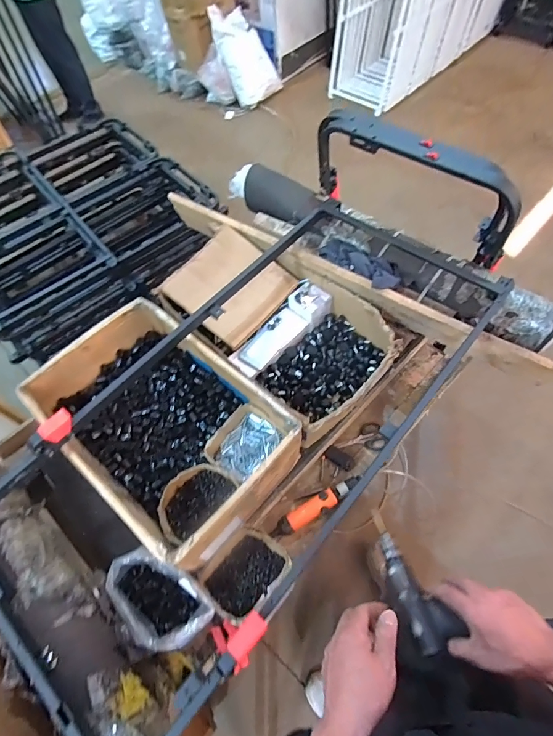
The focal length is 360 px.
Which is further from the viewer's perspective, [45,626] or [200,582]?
[200,582]

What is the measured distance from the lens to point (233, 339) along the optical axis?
0.90 metres

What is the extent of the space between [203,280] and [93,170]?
5.287 ft

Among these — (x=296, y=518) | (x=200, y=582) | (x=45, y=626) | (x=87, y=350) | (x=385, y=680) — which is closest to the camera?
(x=385, y=680)

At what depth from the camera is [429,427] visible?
1.56 metres

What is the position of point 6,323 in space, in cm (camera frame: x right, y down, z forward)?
(-93.7, -15.0, 126.8)

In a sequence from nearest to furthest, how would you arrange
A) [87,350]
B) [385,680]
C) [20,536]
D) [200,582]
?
1. [385,680]
2. [20,536]
3. [200,582]
4. [87,350]

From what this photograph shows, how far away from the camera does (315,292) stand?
948mm

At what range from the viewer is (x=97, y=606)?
596 mm

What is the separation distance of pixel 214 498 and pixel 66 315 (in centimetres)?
116.3

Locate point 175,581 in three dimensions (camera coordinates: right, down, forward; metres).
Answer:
(-0.195, 0.412, 0.673)

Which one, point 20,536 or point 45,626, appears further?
point 20,536

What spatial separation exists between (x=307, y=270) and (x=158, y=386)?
481mm

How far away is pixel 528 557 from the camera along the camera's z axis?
1391mm

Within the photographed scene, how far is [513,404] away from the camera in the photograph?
5.114ft

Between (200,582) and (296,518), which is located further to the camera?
(296,518)

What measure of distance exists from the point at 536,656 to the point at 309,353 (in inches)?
26.84

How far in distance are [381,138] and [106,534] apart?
1105 millimetres

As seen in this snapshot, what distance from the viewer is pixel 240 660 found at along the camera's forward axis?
45.4 centimetres

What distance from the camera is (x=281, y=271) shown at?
3.154 feet

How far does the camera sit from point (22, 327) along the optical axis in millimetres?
1324

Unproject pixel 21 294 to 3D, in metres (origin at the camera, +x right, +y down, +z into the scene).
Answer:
(-1.292, -0.368, 1.862)

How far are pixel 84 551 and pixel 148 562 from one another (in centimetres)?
27.8
